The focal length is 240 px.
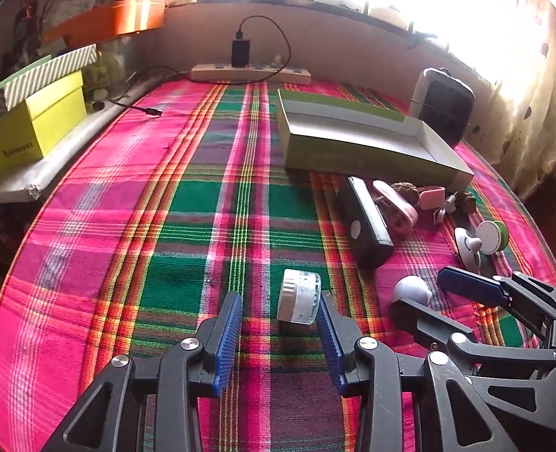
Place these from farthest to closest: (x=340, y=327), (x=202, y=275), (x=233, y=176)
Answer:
(x=233, y=176) > (x=202, y=275) > (x=340, y=327)

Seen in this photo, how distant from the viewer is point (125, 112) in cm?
28.5

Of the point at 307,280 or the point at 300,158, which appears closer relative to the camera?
the point at 307,280

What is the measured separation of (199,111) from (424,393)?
35.2cm

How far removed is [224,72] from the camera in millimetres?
417

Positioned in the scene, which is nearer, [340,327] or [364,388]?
[364,388]

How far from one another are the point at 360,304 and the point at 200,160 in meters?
0.180

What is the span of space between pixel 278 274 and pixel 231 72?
454mm

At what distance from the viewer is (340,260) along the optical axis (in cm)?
15.4

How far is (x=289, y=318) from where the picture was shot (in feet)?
0.363

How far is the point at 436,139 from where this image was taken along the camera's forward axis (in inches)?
11.25

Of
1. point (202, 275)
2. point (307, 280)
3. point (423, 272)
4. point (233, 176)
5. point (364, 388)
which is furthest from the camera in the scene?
point (233, 176)

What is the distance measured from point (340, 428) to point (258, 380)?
0.049 m

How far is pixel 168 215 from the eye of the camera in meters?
0.162

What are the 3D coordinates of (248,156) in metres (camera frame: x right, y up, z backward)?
(-0.028, 0.066, -0.223)

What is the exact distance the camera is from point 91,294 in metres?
0.111

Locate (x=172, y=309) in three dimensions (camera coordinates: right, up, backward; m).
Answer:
(-0.058, -0.045, -0.117)

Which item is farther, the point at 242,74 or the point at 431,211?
the point at 242,74

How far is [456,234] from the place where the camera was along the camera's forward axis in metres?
0.163

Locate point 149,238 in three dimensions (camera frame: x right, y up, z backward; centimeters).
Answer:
(-8.7, -0.8, -14.6)

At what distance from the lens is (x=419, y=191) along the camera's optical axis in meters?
0.201

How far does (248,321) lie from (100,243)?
0.389ft

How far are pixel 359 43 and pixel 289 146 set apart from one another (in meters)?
0.524
